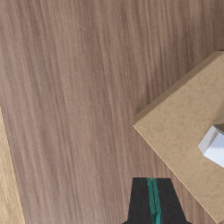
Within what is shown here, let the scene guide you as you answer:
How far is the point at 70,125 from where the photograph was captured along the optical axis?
0.276m

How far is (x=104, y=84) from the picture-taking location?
263 mm

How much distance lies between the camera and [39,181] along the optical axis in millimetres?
293

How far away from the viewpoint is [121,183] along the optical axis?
28.4 centimetres

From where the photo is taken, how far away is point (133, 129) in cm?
27.0

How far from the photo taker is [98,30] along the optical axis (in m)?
0.253

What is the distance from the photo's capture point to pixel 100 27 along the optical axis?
252 mm
